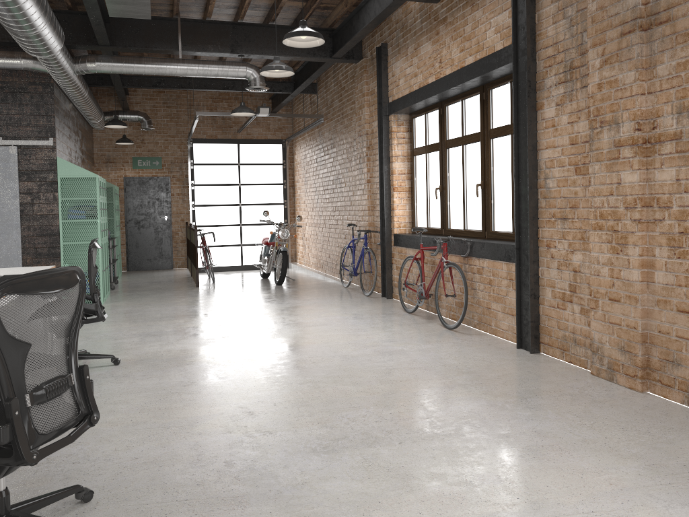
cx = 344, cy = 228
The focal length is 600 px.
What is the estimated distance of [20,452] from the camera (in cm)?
204

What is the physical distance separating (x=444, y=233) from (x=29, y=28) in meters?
4.93

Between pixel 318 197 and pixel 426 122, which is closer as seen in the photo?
pixel 426 122

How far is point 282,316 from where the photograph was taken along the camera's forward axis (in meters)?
7.22

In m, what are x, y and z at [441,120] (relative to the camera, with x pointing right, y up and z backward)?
(1.20, 1.32, -7.34)

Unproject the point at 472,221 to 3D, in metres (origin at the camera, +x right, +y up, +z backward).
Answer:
(1.44, 0.08, -6.73)

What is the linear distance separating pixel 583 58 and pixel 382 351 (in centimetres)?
291

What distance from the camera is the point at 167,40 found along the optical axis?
842 cm

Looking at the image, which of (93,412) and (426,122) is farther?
(426,122)

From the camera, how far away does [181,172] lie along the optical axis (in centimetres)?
1360

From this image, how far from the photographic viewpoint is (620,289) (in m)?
4.13

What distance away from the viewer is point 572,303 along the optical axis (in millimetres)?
4712

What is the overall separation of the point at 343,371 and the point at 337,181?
6445 millimetres

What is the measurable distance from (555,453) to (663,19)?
2739 mm

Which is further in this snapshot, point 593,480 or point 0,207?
point 0,207

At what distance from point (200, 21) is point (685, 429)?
768 centimetres

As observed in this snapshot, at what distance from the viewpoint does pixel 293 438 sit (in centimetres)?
335

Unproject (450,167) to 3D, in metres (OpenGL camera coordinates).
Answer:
(1.28, 0.73, -7.18)

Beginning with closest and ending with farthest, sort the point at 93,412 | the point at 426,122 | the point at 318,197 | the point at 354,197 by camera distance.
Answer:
the point at 93,412 < the point at 426,122 < the point at 354,197 < the point at 318,197

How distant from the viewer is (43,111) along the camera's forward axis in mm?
8181

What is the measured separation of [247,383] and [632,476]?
2.65 metres

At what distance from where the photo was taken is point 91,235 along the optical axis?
8.41 m

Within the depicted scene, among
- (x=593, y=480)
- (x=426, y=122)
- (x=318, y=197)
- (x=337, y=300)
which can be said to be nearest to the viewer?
(x=593, y=480)
